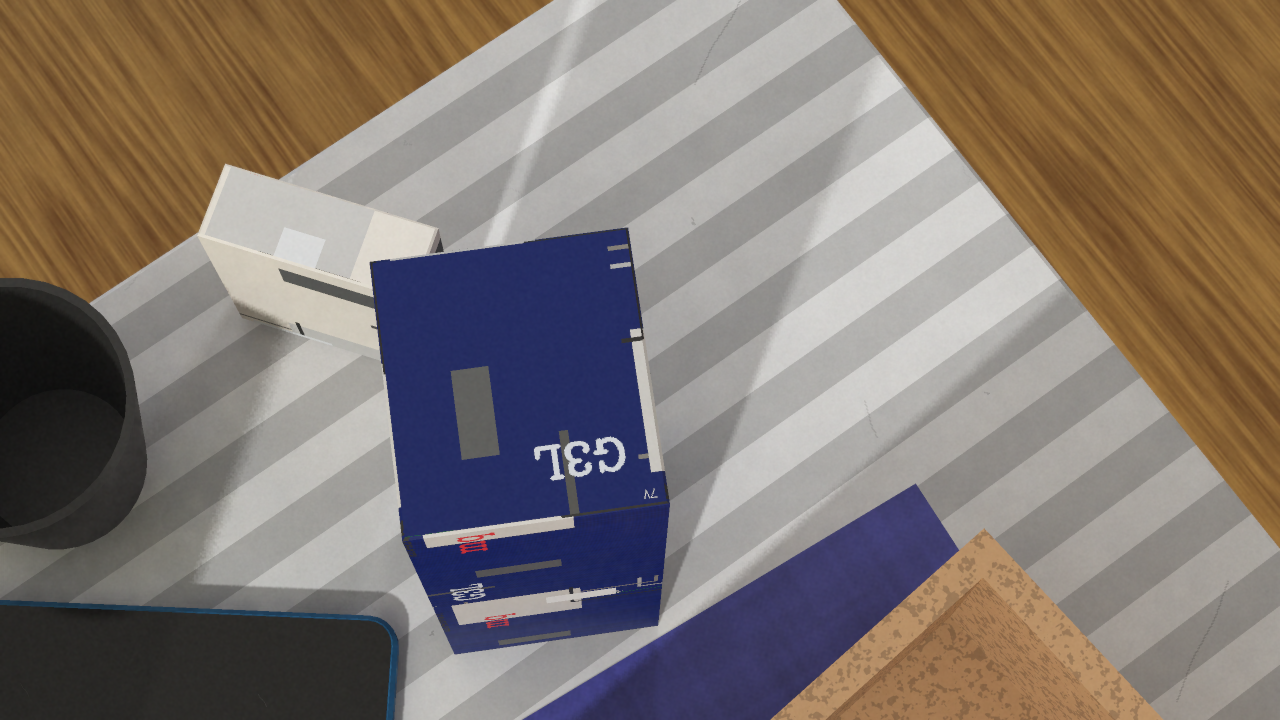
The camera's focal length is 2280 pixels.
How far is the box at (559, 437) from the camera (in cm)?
59.1
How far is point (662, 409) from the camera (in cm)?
79.1
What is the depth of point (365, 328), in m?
0.758
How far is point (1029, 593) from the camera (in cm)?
69.8
